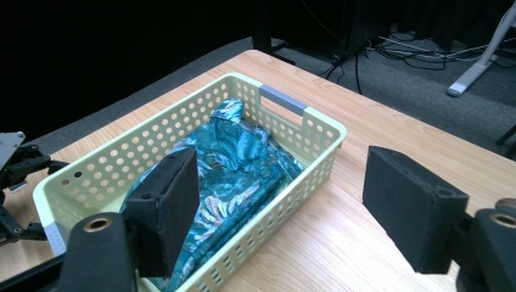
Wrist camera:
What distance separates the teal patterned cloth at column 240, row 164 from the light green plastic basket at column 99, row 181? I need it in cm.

Estimated: 17.9 cm.

